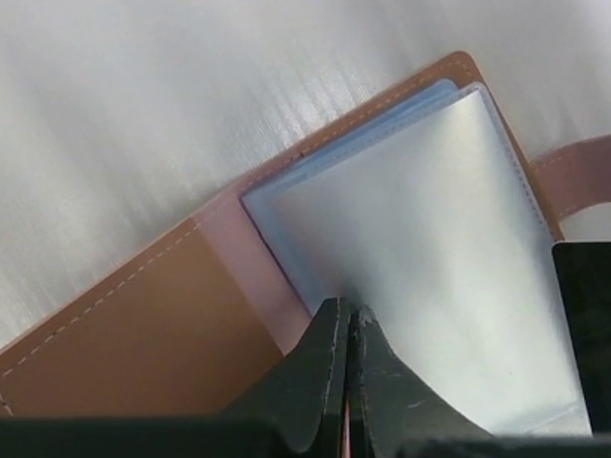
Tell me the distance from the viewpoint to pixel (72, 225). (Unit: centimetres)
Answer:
~14.6 cm
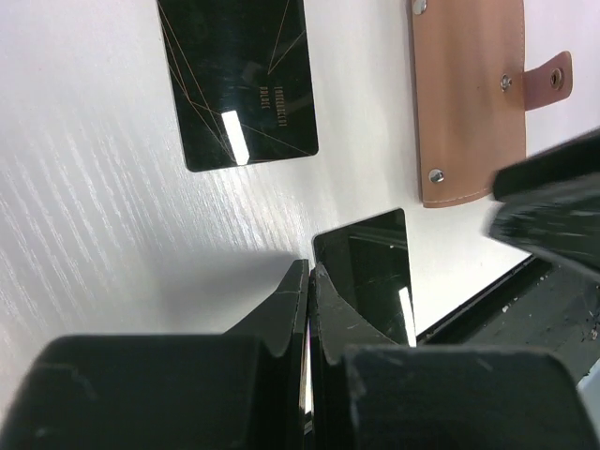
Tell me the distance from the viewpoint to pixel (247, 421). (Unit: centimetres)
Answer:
~3.3 cm
